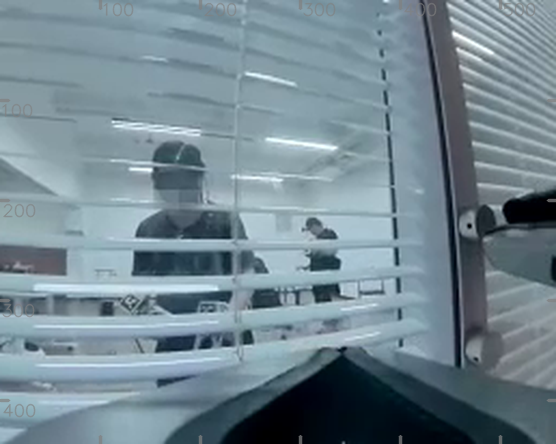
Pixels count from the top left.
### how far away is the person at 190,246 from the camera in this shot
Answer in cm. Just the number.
18.9

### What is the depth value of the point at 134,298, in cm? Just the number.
17.7

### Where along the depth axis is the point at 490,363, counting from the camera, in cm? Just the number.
21.1

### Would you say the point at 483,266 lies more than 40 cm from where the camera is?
No

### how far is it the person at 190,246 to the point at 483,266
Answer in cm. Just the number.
21.9

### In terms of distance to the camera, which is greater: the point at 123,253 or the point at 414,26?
point at 414,26

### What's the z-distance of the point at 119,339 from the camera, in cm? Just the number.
17.1

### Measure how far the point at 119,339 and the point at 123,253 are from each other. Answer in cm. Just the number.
4.7

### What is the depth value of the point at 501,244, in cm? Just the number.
17.0

